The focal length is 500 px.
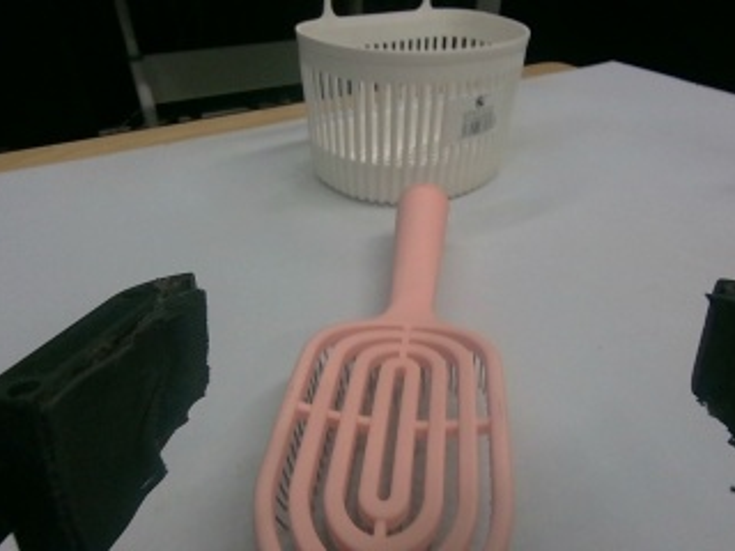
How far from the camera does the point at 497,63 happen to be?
298mm

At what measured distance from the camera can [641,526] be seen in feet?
0.539

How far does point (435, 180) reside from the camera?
329mm

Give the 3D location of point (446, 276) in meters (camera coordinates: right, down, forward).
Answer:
(0.045, 0.001, 0.278)

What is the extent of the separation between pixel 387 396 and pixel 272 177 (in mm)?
249

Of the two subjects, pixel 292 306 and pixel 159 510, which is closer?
pixel 159 510

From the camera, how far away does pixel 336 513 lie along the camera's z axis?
13.6 centimetres

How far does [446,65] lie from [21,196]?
11.55 inches

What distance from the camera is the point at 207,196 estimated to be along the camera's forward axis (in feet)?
1.155

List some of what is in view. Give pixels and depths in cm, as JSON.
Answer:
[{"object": "basket", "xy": [414, 104], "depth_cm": 29.4}]

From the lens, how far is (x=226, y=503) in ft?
0.574

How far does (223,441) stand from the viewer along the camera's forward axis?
0.638 ft

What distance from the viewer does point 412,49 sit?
38.6 cm

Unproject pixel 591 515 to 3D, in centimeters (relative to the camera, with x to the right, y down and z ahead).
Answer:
(7.8, 8.4, 16.8)

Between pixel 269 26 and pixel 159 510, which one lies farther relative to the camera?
pixel 269 26

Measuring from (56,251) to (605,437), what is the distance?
0.303 metres

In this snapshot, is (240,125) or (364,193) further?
(240,125)

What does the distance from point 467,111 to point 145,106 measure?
157.5cm
